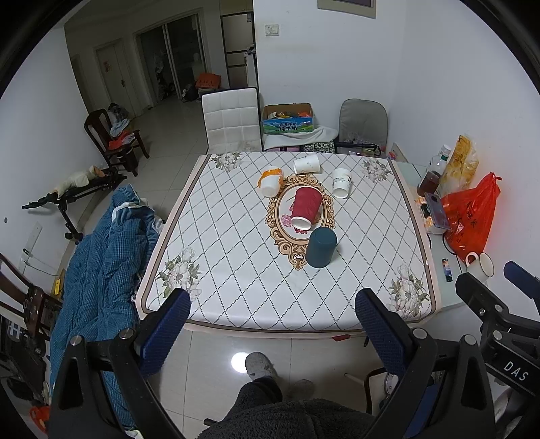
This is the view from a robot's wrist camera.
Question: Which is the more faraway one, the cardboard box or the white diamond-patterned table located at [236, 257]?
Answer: The cardboard box is further.

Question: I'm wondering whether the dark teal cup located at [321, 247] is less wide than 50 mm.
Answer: no

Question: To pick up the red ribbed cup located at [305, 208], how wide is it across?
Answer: Approximately 77 mm.

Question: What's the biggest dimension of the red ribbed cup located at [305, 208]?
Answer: 143 mm, roughly.

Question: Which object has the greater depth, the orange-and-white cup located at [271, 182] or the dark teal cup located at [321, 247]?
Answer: The orange-and-white cup is the farther one.

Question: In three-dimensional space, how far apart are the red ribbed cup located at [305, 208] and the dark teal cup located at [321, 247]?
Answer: My estimate is 152 mm.

